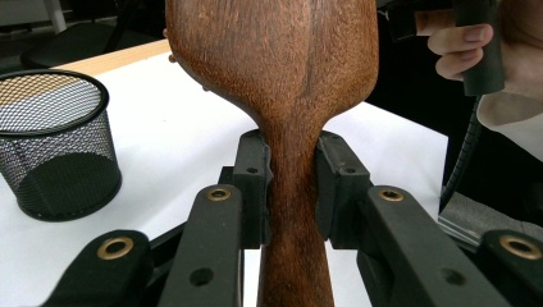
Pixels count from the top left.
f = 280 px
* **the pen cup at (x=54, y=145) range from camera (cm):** 19.1
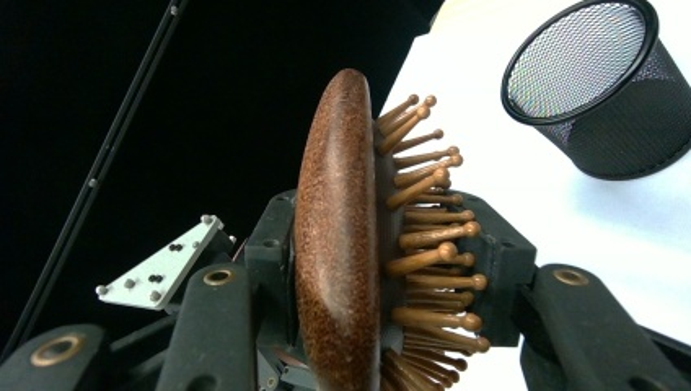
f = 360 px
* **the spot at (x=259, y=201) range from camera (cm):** 131.5
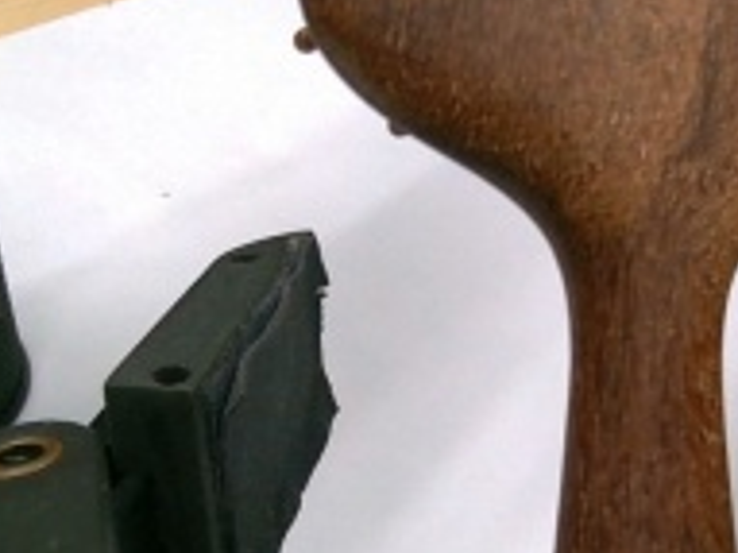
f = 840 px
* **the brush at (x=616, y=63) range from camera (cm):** 8.7
